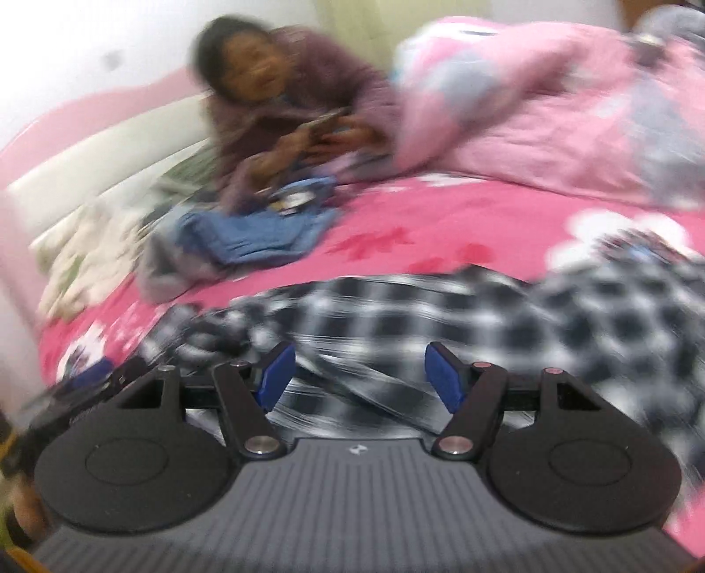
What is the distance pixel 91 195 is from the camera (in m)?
0.761

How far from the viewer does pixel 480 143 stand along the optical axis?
622 mm

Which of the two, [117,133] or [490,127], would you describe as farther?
[117,133]

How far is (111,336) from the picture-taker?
18.60 inches

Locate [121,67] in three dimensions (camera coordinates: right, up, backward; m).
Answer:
(-0.980, 0.863, -0.860)

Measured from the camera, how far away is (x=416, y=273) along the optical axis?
441 mm

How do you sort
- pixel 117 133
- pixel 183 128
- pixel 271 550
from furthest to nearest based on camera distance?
pixel 183 128
pixel 117 133
pixel 271 550

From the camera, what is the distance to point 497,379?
88mm

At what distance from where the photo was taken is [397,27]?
5.575ft

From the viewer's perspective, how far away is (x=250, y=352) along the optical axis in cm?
34.9

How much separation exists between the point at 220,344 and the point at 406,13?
7.411 ft

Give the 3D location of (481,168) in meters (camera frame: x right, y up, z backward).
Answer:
(0.249, 0.225, -0.615)

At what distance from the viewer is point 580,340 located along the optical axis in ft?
0.818

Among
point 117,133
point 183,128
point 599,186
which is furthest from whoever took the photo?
point 183,128

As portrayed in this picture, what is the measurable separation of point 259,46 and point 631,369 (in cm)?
86.3

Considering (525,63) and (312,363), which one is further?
(525,63)

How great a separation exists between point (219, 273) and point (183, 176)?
2.100ft

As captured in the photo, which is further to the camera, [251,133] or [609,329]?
[251,133]

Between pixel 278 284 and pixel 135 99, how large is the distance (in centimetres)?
115.1

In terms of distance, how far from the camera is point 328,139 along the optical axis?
27.42 inches

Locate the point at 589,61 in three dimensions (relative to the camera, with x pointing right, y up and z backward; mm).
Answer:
(542, 513, -501)

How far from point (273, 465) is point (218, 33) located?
83.6 cm

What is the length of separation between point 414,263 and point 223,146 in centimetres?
57.9
